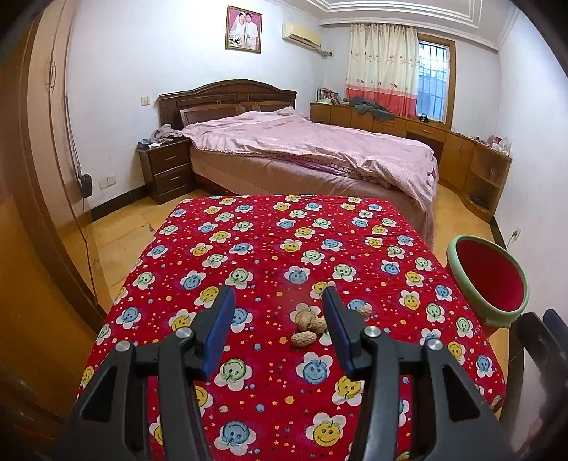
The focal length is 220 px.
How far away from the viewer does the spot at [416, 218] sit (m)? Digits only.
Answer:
0.83
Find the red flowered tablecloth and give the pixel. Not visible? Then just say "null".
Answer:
[270, 248]
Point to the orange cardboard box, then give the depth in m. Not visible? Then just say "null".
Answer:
null
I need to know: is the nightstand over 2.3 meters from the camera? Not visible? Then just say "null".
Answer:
No.
